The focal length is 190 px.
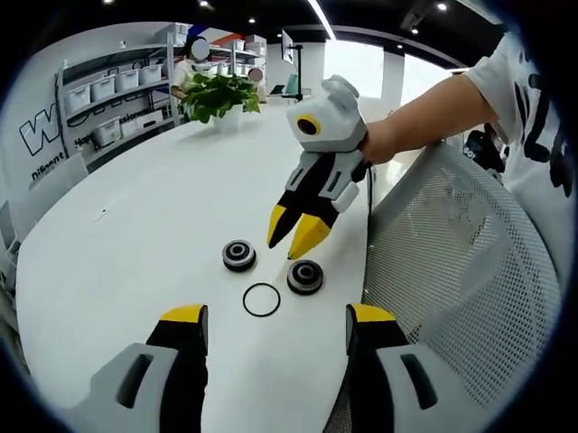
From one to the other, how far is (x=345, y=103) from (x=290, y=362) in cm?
26.6

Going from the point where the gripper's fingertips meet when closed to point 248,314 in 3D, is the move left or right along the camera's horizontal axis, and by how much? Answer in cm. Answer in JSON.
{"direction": "left", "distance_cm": 4.5}

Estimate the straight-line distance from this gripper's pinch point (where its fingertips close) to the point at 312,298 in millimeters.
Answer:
105

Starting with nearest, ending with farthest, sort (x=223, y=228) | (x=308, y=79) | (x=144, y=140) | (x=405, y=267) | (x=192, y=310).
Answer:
1. (x=192, y=310)
2. (x=405, y=267)
3. (x=223, y=228)
4. (x=144, y=140)
5. (x=308, y=79)

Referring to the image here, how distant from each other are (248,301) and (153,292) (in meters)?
0.133

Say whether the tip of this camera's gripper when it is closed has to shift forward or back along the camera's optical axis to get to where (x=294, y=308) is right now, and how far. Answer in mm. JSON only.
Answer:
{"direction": "forward", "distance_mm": 85}

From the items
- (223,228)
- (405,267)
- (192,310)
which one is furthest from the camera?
(223,228)

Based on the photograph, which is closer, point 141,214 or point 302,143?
point 302,143

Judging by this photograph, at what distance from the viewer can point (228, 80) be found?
64.3 cm

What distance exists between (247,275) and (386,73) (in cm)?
577.6

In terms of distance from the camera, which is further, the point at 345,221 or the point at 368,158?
the point at 345,221

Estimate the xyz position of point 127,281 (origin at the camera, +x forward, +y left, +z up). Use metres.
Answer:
(0.201, 0.236, -0.093)

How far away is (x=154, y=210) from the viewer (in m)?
0.332

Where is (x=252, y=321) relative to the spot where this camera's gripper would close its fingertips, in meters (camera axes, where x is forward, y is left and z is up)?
(0.071, 0.040, -0.053)

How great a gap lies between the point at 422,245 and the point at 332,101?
20.4cm

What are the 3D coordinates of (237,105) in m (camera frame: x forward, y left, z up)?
(0.732, 0.217, 0.517)

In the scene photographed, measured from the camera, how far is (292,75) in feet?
5.295

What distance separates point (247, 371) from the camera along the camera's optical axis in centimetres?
14.2

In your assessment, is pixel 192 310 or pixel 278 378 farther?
pixel 278 378

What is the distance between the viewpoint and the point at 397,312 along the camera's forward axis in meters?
0.178

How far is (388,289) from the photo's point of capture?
0.211 meters

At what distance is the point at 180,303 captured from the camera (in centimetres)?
19.3

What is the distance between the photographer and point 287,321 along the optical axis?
0.188 meters

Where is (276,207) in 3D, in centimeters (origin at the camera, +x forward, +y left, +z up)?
(22.5, 1.1, 1.4)

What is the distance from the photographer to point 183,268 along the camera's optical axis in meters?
0.233

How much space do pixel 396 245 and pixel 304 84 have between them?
547.4cm
